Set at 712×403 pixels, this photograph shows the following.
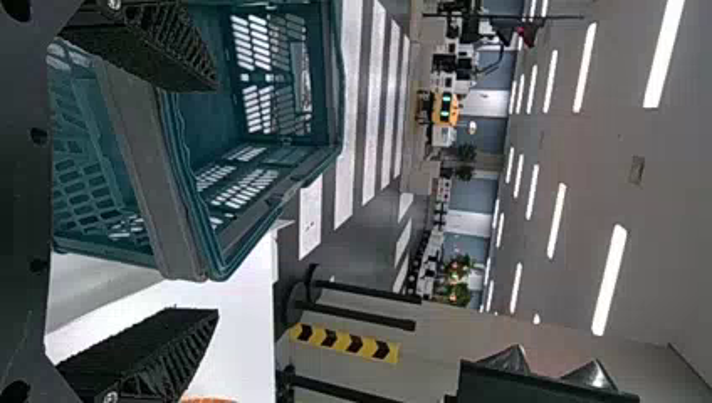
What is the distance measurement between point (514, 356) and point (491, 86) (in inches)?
487.62

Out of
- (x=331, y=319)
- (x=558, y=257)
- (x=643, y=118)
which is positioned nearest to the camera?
(x=331, y=319)

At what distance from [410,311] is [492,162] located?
1100.6 cm

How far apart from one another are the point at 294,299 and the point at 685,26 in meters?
3.799

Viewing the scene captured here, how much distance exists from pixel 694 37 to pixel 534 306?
496.3 cm

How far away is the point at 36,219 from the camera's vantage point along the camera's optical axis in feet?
0.374

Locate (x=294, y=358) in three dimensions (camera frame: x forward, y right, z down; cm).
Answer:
(267.3, -45.3, 117.1)

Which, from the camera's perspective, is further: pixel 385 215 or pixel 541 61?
pixel 541 61

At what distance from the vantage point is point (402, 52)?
212.28 inches

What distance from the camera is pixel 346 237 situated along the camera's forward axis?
12.347 ft

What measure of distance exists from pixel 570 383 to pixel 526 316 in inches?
246.60

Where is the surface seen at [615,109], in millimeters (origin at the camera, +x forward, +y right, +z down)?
(4136, 2972, -1032)

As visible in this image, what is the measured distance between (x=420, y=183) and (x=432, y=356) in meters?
4.581

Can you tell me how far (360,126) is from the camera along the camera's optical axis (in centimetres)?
376.9

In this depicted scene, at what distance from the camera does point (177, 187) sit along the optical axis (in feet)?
0.753

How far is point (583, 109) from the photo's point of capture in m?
5.235

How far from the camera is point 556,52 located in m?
7.239

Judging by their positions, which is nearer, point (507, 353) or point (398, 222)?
point (507, 353)

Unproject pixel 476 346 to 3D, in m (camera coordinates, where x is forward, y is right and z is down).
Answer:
(2.563, 0.847, 1.041)

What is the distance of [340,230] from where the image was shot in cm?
353.1

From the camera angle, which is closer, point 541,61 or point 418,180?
point 418,180

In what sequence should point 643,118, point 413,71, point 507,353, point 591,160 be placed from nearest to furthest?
point 507,353 < point 643,118 < point 591,160 < point 413,71

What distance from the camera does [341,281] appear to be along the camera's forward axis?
377.3cm
